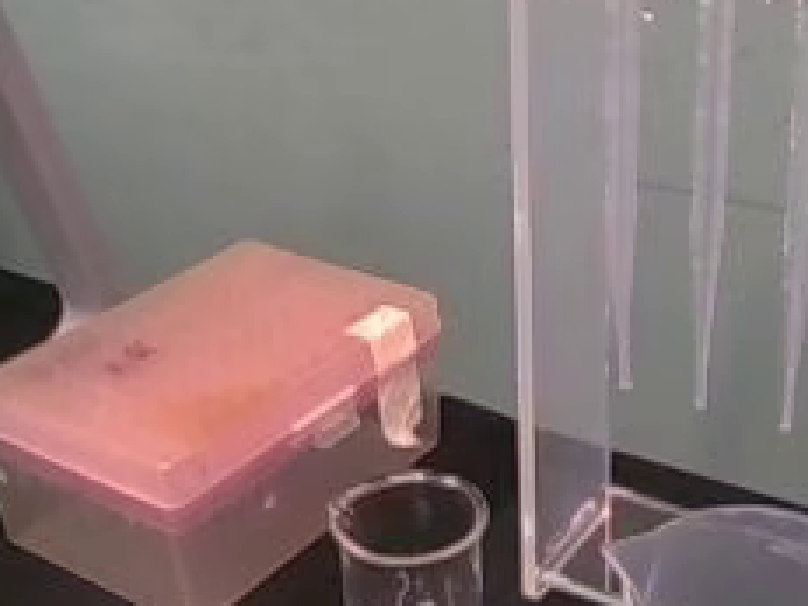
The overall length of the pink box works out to 139mm.
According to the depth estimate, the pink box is 361mm from the camera.
